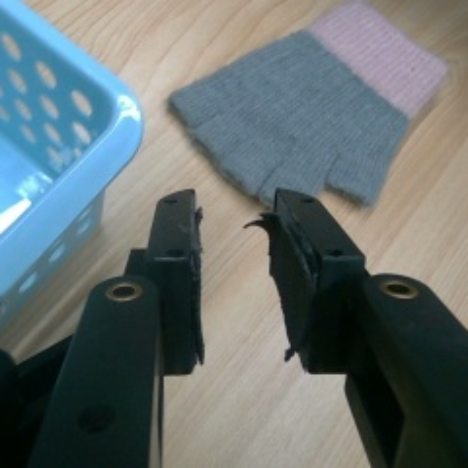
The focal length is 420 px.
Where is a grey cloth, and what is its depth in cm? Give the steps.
Position in the image: (297, 129)
Endpoints: (224, 68), (378, 198)
Apparent size = √((378 − 224)² + (198 − 68)²) = 202 px
Real size ≈ 11.2 cm
Distance = focal length × real size ÷ apparent size = 420 × 11.2 ÷ 202 = 23.3 cm
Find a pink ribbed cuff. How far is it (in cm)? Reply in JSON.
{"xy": [394, 65], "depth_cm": 27.4}
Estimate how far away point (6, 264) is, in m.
0.10
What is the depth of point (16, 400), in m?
0.06
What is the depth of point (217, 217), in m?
0.21
